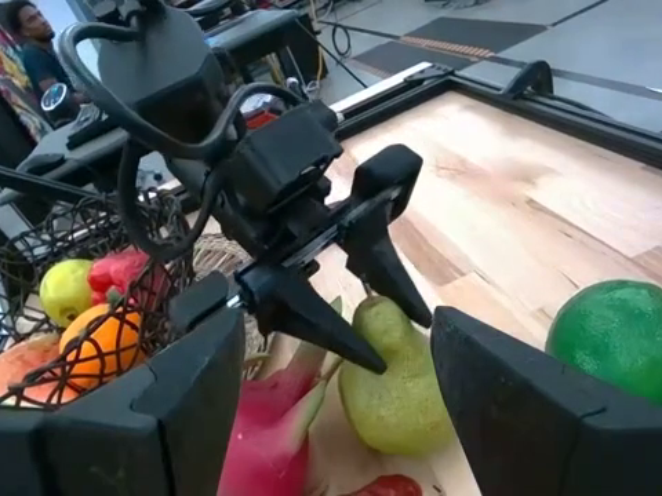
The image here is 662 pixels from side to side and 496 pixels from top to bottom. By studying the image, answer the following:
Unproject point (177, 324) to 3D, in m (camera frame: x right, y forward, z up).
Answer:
(-0.076, 0.219, -0.038)

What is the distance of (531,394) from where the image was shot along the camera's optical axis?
0.069 m

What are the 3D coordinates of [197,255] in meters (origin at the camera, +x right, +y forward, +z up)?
(-0.167, 0.557, -0.010)

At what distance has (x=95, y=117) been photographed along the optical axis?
110.3 centimetres

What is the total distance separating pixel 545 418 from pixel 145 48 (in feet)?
0.790

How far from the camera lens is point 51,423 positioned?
3.9cm

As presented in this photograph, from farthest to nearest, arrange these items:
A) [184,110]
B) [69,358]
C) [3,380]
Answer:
[3,380], [69,358], [184,110]

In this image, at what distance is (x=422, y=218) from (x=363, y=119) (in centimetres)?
28.3

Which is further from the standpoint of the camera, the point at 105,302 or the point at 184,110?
the point at 105,302

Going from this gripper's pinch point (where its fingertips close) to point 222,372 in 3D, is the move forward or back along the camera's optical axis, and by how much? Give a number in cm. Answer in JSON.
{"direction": "back", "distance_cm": 2.1}

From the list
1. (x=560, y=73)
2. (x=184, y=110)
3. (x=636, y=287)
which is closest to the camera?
(x=184, y=110)

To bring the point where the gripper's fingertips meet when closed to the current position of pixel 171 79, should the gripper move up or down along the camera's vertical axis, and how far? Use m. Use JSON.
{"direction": "up", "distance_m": 0.104}

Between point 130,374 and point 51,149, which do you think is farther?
point 51,149

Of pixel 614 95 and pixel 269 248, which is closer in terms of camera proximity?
pixel 269 248

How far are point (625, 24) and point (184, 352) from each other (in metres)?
3.536

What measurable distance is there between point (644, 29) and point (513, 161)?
290.8 cm

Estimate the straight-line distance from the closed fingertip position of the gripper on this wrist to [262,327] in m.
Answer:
0.157

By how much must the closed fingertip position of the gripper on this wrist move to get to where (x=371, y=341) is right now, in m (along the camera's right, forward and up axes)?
(0.020, 0.149, -0.032)

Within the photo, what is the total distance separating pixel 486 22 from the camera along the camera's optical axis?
3878 millimetres

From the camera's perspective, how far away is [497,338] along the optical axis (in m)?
0.088

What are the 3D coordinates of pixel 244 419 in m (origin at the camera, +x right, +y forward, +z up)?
(-0.049, 0.251, -0.097)

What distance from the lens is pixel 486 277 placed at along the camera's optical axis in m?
0.382

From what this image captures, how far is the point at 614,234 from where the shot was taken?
0.373 metres

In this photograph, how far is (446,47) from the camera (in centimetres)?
371.6

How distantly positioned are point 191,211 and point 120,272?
0.264 meters

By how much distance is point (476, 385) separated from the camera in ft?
0.281

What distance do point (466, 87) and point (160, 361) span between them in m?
0.691
